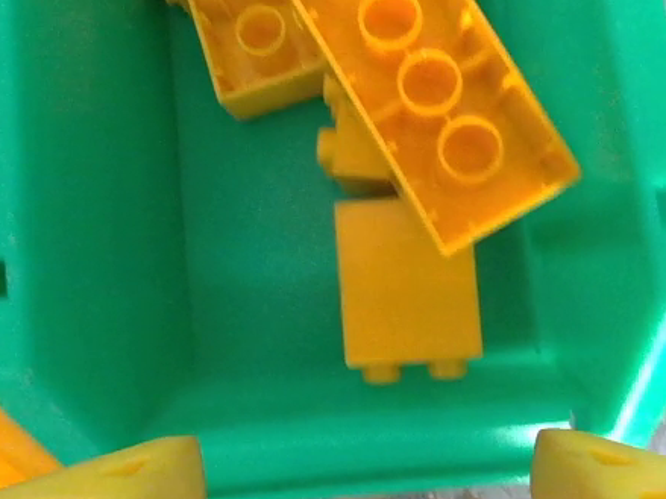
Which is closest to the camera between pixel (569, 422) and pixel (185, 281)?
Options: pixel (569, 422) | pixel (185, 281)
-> pixel (569, 422)
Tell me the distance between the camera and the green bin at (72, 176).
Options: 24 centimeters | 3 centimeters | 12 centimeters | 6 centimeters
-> 12 centimeters
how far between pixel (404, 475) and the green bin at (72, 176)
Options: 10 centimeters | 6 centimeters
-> 10 centimeters
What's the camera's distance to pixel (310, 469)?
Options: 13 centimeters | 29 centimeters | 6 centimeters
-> 13 centimeters
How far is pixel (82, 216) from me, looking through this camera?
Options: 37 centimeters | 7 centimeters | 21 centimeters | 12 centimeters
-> 12 centimeters
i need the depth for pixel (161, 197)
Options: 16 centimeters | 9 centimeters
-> 16 centimeters
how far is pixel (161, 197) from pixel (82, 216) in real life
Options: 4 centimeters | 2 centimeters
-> 4 centimeters
